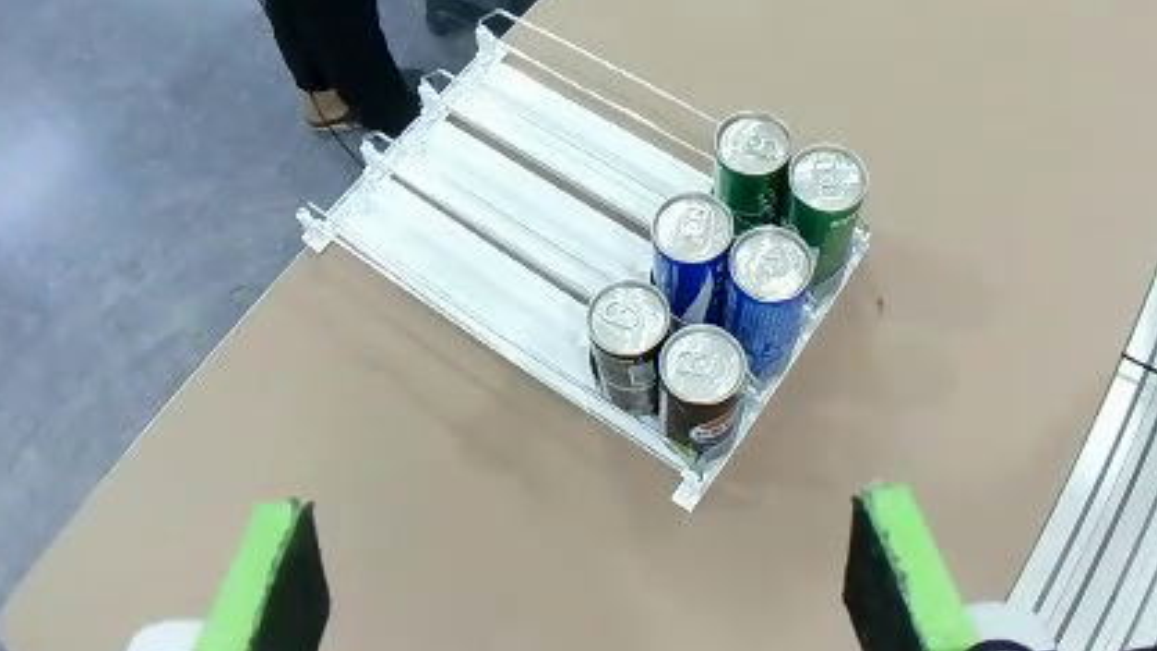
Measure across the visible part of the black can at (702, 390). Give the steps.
Actual size ≈ 4.8 cm
Endpoints: (662, 390), (743, 390)
Size in pixels = 743 − 662 = 81 px
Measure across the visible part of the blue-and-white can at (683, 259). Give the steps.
Actual size ≈ 4.5 cm
Endpoints: (654, 259), (726, 259)
Size in pixels = 726 − 654 = 72 px
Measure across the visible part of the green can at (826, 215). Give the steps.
Actual size ≈ 4.7 cm
Endpoints: (787, 213), (859, 218)
Size in pixels = √((859 − 787)² + (218 − 213)²) = 72 px
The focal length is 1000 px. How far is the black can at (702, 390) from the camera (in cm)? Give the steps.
Depth = focal length × actual size ÷ size in pixels = 1000 × 4.8 ÷ 81 = 59.3 cm
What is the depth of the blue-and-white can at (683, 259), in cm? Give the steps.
Depth = focal length × actual size ÷ size in pixels = 1000 × 4.5 ÷ 72 = 62.5 cm
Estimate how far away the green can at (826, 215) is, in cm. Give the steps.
Depth = focal length × actual size ÷ size in pixels = 1000 × 4.7 ÷ 72 = 65.3 cm
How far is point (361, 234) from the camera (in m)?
0.79
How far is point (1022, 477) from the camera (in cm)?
65.0
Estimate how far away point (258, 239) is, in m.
1.86
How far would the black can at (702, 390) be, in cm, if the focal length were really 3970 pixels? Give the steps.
Depth = focal length × actual size ÷ size in pixels = 3970 × 4.8 ÷ 81 = 235.3 cm
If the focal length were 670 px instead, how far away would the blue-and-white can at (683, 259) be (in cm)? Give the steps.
Depth = focal length × actual size ÷ size in pixels = 670 × 4.5 ÷ 72 = 41.9 cm
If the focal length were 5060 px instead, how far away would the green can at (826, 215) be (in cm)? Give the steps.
Depth = focal length × actual size ÷ size in pixels = 5060 × 4.7 ÷ 72 = 330.3 cm
